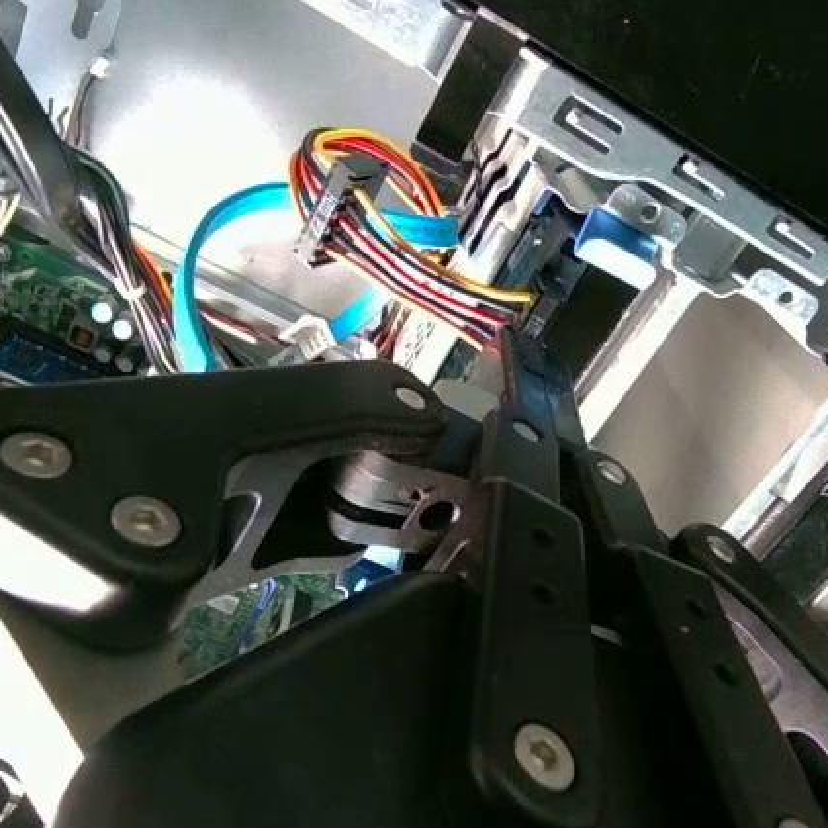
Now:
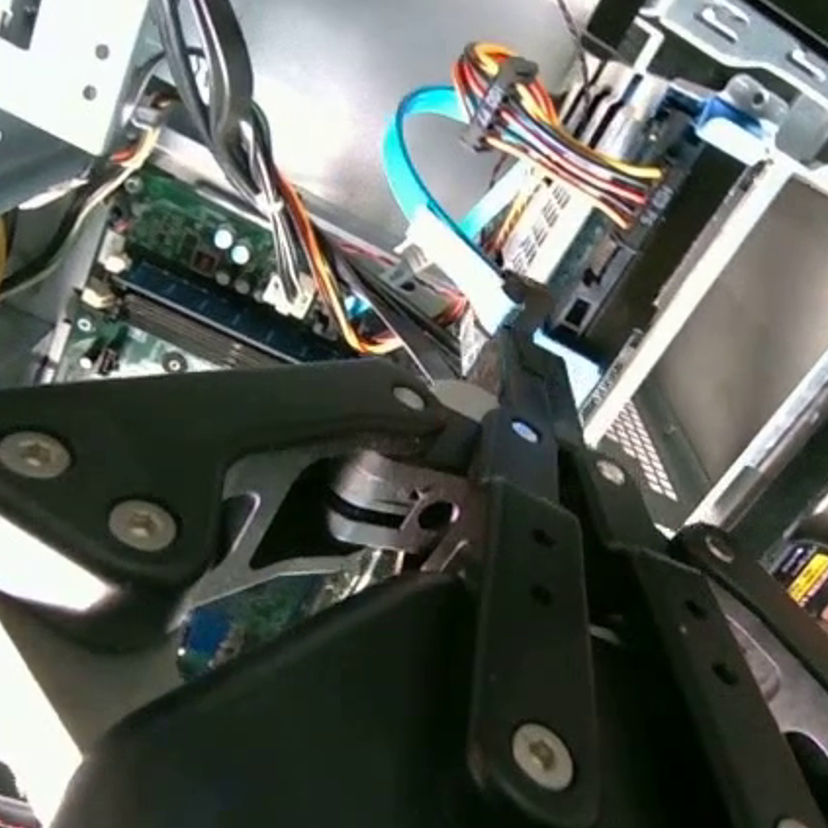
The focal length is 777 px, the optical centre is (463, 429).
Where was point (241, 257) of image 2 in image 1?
[123, 332]
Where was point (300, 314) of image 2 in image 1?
hidden
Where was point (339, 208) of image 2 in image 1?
[238, 274]
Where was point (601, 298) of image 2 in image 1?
hidden
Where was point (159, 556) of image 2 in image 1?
on the gripper
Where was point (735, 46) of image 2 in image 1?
[608, 156]
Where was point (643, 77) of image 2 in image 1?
[530, 165]
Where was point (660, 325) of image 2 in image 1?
hidden
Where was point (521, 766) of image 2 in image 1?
on the gripper
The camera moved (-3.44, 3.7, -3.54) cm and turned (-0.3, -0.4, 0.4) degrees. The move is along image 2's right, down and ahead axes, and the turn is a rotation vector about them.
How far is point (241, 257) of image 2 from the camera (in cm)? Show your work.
In image 1: (123, 332)
Lens distortion: small
Corrected for the turn = (123, 332) rotated by (0.3, 0.4, -0.4) degrees = (129, 331)
Disparity in x = 129 - 241 = -112 px
Pixels from centre = 129 - 463 = -334 px
Depth = (focal length * move right - pixels from centre * move ahead) / disparity = (777 * (-3.44) - (-334) * (-3.54)) / (-112) = (-2672.88 - 1182.36) / (-112) = -3855.24 / (-112) = 34.4 cm
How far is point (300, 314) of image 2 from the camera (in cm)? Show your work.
In image 1: hidden, so can't triangulate
Depth: about 33.9 cm
